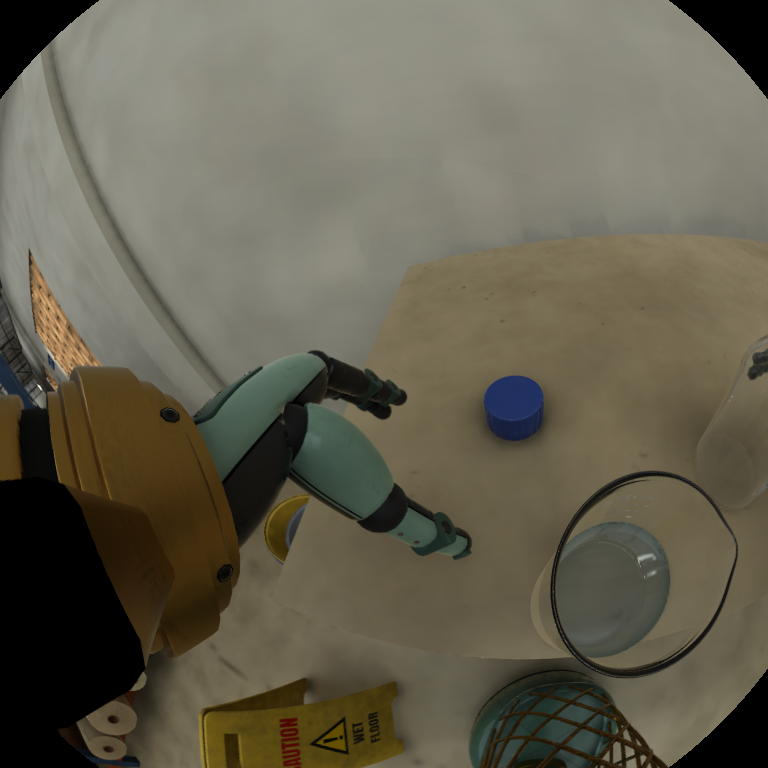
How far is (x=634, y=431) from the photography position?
0.522ft

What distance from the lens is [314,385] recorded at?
0.10 meters

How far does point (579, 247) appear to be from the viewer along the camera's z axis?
15.35 inches

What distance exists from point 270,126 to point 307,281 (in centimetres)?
42.1

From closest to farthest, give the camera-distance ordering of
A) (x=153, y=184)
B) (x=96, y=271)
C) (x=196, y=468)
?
(x=196, y=468)
(x=153, y=184)
(x=96, y=271)

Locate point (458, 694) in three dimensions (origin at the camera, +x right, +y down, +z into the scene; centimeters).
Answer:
(22.6, 94.3, 48.4)

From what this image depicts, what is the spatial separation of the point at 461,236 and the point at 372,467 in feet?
1.96

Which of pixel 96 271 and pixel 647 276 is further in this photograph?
pixel 96 271

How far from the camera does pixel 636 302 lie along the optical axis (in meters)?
0.25

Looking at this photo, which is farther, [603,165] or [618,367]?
[603,165]

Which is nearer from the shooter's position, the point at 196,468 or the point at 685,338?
the point at 196,468

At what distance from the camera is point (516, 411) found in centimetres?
19.3

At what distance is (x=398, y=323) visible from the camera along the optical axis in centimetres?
40.4

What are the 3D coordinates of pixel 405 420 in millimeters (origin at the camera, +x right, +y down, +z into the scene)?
(20, 34, 265)

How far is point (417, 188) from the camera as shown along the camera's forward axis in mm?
490

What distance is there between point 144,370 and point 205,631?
78.42 inches

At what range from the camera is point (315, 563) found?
0.615ft

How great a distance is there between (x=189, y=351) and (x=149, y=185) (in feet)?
2.28

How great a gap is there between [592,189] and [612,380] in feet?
1.56

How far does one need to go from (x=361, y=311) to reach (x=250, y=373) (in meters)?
0.69

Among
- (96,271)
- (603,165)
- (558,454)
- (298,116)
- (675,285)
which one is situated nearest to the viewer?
(558,454)

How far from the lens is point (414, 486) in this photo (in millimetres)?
211

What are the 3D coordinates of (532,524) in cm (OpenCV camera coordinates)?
(9.6, 9.1, 15.3)
